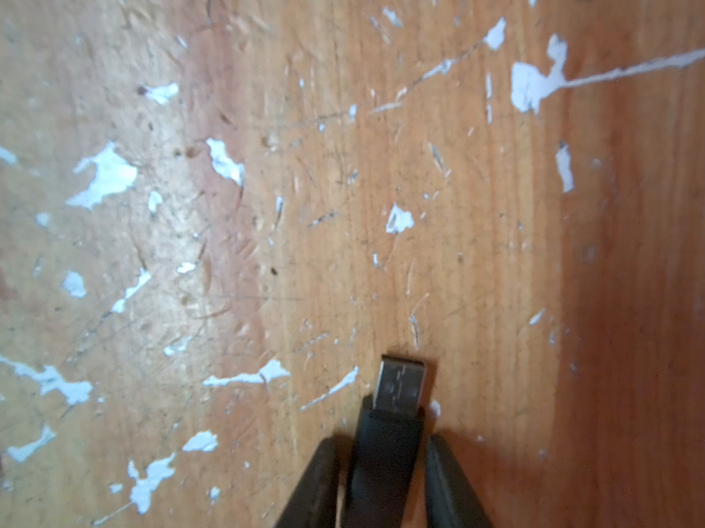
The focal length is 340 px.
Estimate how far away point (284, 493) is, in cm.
10.0
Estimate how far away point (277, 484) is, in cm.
10.0
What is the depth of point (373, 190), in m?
0.085
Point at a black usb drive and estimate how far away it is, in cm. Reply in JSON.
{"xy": [391, 412], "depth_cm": 9.1}
